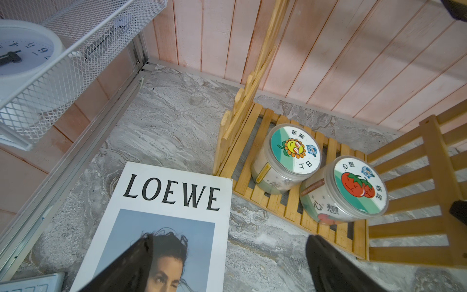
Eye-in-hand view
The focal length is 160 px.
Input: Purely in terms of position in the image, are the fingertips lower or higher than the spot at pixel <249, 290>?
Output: higher
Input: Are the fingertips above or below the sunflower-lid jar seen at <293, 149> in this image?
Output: below
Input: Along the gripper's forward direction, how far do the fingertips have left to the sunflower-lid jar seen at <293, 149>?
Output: 13.7 centimetres
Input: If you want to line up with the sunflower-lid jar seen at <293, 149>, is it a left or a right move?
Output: right
